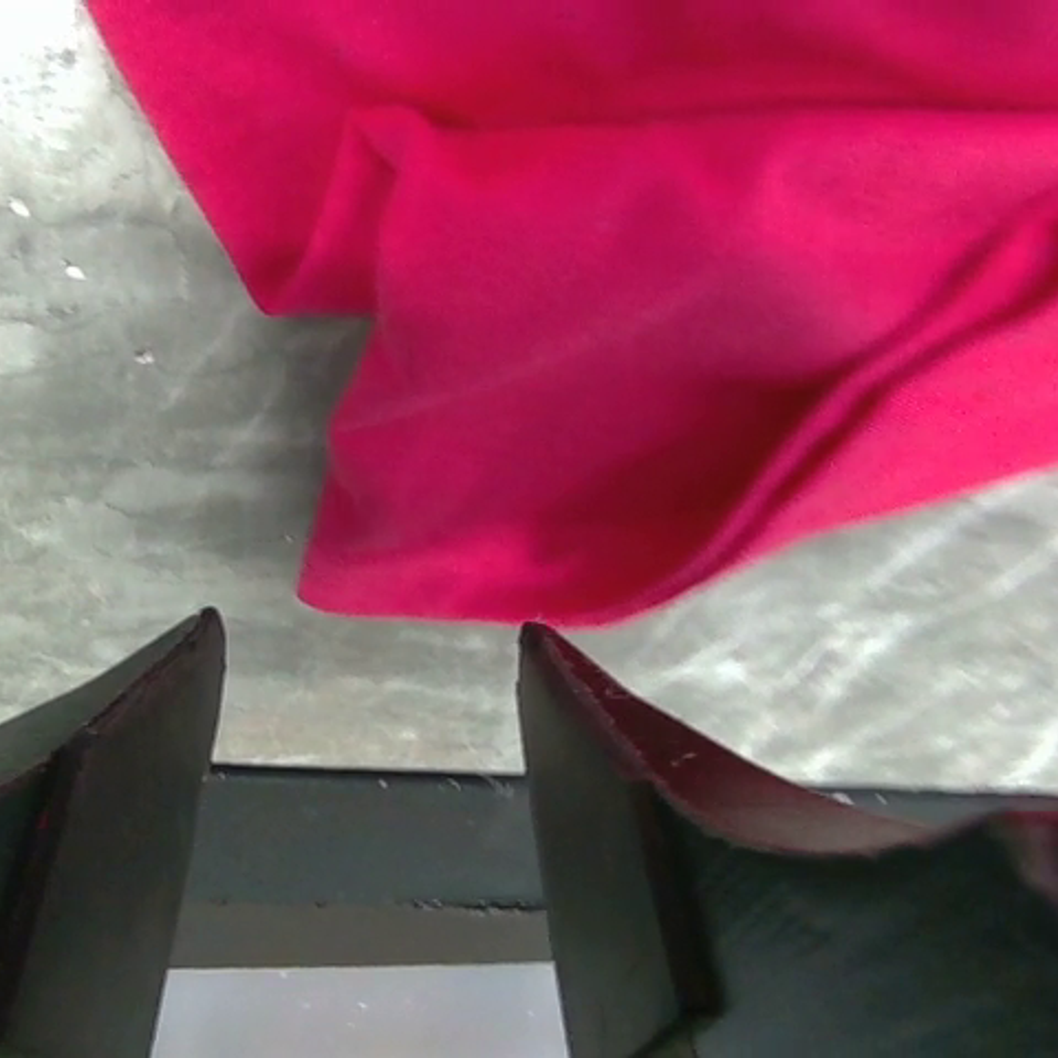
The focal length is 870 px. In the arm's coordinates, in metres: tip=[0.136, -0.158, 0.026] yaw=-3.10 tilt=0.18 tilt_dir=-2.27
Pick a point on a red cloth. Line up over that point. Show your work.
Red cloth: at (726, 281)
Spot straight below the gripper: (362, 579)
Gap right in the picture ≈ 0.050 m
Gap up in the picture ≈ 0.061 m
Picture right, in the arm's axes = (cos(yaw), sin(yaw)) = (cos(-3.10), sin(-3.10)) = (-0.999, -0.042)
Picture up, in the arm's axes = (-sin(yaw), cos(yaw)) = (0.042, -0.999)
Move = gap right * picture right + gap up * picture up = 0.050 * (-0.999, -0.042) + 0.061 * (0.042, -0.999) = (-0.047, -0.063) m
Target = tip + move = (0.136, -0.158) + (-0.047, -0.063) = (0.089, -0.221) m
Length of the move = sqrt((-0.047)^2 + (-0.063)^2) = 0.079 m
Already lined up (within 0.02 m)? 0.079 >= 0.02, so no
